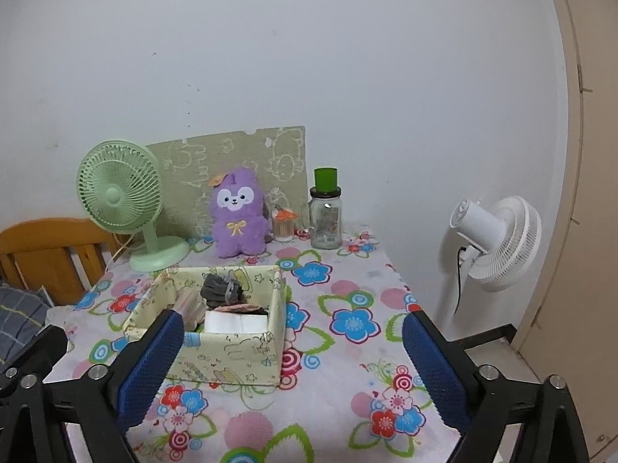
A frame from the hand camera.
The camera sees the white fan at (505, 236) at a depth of 60 cm.
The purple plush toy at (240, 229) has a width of 13 cm.
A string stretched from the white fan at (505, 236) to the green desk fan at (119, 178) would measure 94 cm.
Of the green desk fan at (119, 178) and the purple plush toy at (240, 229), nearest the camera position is the green desk fan.
